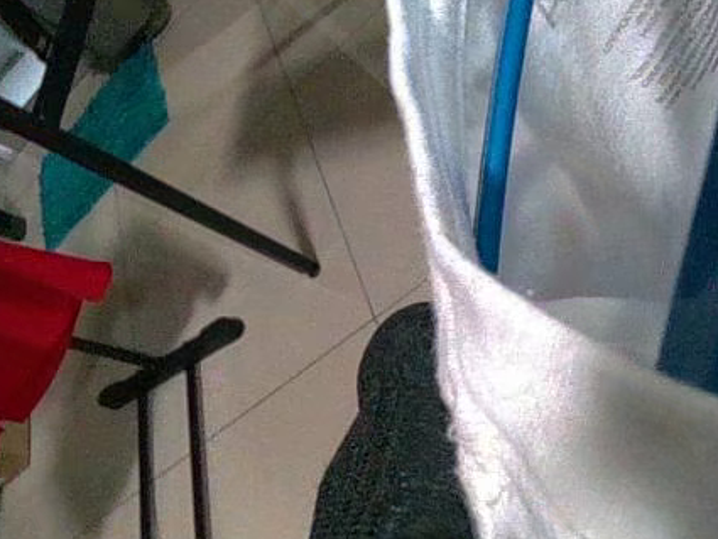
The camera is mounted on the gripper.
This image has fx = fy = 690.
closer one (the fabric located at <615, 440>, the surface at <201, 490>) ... The fabric located at <615, 440>
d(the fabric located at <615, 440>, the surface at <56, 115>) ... 81 cm
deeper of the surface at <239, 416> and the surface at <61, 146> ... The surface at <239, 416>
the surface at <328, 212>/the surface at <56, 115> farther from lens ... The surface at <328, 212>
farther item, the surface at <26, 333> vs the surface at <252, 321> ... The surface at <252, 321>
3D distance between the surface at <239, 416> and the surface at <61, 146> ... 51 cm
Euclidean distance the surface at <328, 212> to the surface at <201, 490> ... 49 cm
